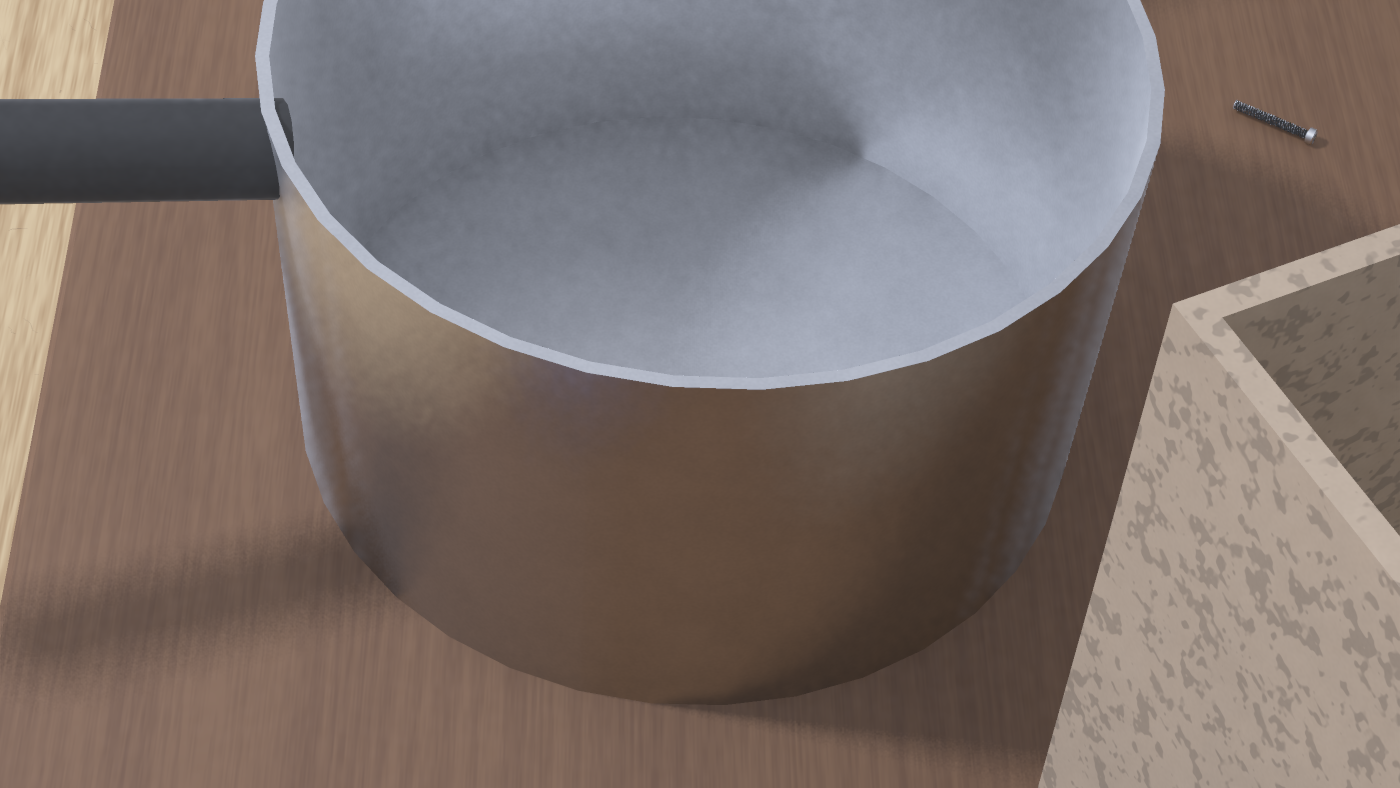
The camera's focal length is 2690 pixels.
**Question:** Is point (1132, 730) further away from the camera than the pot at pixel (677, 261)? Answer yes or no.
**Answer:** no

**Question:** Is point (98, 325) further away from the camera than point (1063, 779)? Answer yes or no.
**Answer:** yes

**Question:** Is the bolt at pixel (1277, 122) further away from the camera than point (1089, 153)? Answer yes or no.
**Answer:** yes

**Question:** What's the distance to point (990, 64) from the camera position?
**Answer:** 68 cm

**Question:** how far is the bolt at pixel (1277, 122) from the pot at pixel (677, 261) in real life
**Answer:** 18 cm

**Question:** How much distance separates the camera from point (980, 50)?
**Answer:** 68 cm

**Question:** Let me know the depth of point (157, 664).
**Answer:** 62 cm

